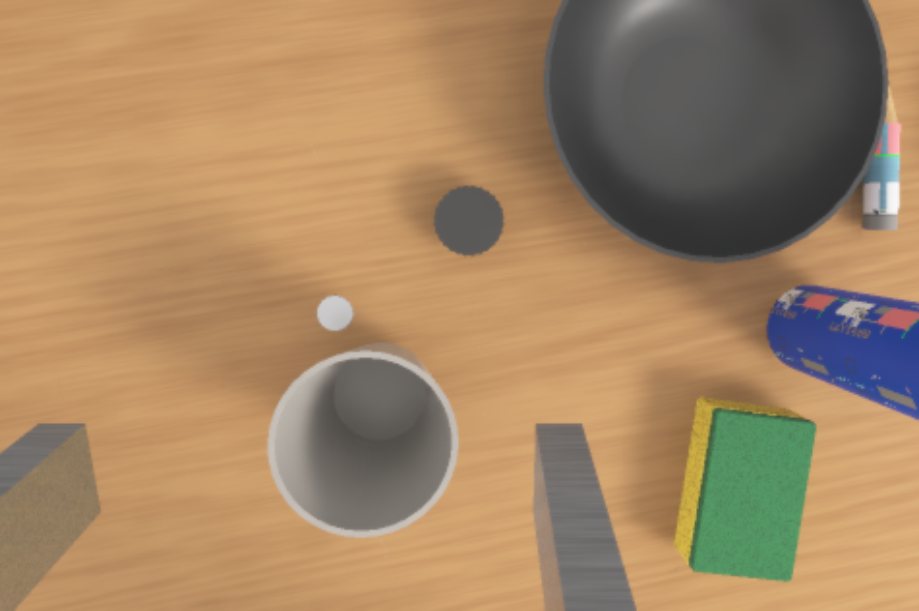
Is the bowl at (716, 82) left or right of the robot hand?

Right

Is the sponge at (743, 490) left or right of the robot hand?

Right

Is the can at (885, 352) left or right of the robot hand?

Right

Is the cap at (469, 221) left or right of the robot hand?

Right

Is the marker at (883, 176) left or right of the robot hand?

Right

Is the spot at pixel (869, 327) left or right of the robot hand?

Right

